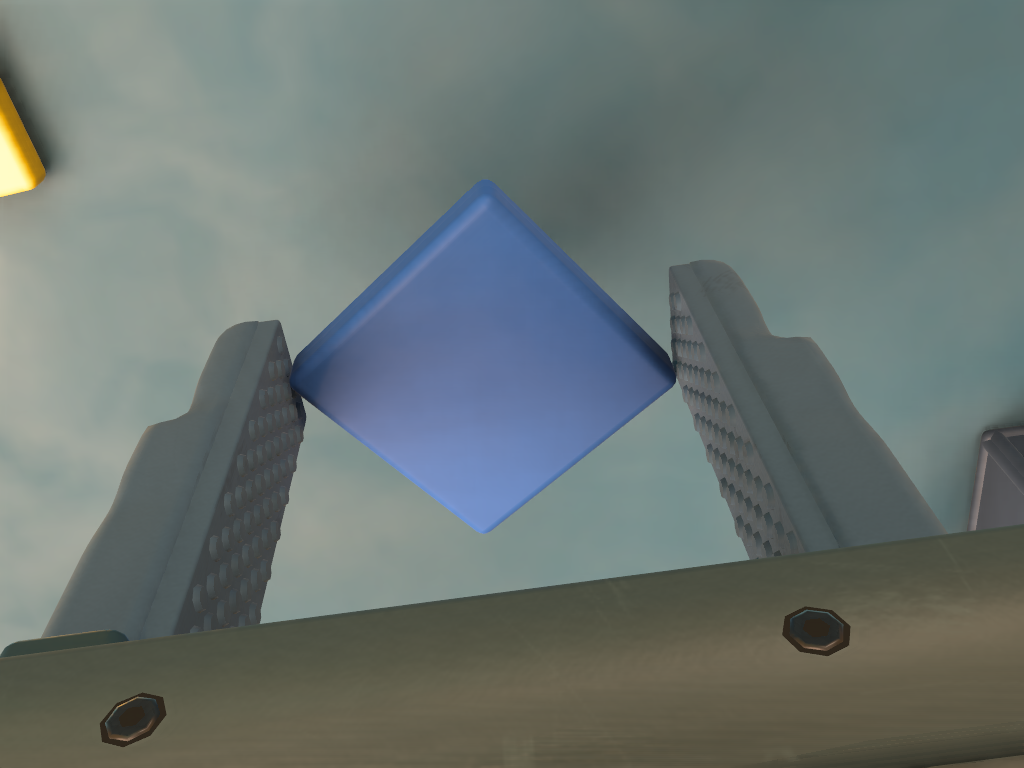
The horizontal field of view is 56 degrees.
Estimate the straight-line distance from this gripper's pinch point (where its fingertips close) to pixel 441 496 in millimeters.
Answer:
27

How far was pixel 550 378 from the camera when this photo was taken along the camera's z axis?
0.512 feet

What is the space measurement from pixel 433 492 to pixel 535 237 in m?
0.049

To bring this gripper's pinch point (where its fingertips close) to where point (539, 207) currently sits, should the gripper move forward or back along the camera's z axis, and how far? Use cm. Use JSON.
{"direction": "forward", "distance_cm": 3.6}

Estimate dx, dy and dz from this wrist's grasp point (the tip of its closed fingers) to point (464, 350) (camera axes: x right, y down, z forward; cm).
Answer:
(-0.2, 0.2, -1.1)

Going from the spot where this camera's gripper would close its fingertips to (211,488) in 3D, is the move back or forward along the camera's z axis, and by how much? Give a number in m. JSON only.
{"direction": "back", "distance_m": 0.045}

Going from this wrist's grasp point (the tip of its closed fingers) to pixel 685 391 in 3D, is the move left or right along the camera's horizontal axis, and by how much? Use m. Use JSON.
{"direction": "right", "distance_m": 0.033}

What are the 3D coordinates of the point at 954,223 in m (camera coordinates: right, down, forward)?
(0.095, -0.034, 0.206)

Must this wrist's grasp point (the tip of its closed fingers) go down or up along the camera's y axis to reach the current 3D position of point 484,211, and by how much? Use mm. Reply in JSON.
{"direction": "up", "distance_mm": 18}

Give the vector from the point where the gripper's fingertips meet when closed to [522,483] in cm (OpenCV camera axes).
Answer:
(0.7, 2.4, 0.3)

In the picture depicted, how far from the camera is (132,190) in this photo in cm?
19.3

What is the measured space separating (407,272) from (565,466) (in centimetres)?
4.4

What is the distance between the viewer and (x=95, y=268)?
0.201 m

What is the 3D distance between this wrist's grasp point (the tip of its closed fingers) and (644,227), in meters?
0.057

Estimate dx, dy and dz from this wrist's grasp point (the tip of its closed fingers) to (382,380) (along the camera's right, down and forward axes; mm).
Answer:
(-16, 6, -9)

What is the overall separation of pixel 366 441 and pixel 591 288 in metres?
0.045

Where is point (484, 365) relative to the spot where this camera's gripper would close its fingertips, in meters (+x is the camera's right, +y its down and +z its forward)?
(0.001, 0.004, -0.009)

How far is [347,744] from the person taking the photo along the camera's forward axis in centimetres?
6.7

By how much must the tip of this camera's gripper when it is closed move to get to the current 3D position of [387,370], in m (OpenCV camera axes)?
(-0.015, 0.005, -0.010)

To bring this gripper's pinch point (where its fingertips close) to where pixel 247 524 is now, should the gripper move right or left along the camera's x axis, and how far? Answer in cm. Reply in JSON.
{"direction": "left", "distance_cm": 2.9}
